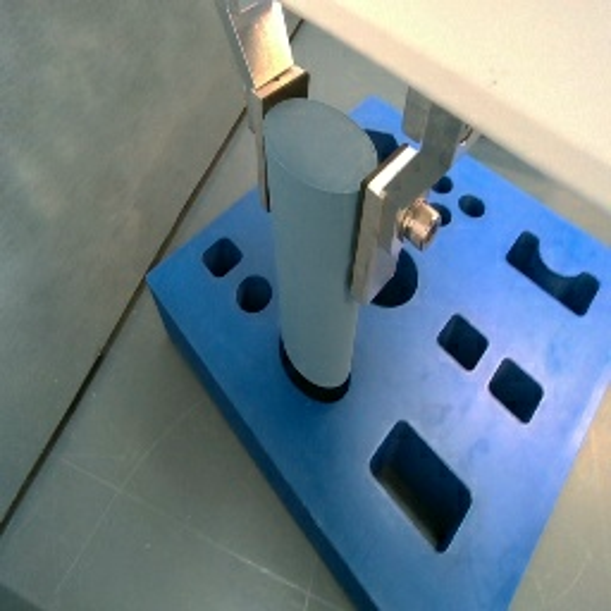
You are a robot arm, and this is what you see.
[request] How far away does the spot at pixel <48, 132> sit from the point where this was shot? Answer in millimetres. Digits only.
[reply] 264
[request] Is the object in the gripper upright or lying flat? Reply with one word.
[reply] Upright
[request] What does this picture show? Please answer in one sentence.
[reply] A metal two-fingered gripper holds a grey peg with an oval top over a hole in a blue block that has many differently shaped openings.
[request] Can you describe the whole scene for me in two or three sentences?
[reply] A blue block with round, square, rectangular and curved cutouts rests on a grey surface. Two metal gripper fingers hold a smooth grey peg at one of its openings. A pale part covers the upper right corner, and a dark seam runs along the grey surface on the left.
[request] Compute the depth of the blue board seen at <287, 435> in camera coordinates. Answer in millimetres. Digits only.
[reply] 190
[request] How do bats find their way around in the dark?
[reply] Many bats use echolocation, making high-pitched sounds and listening for the echoes.
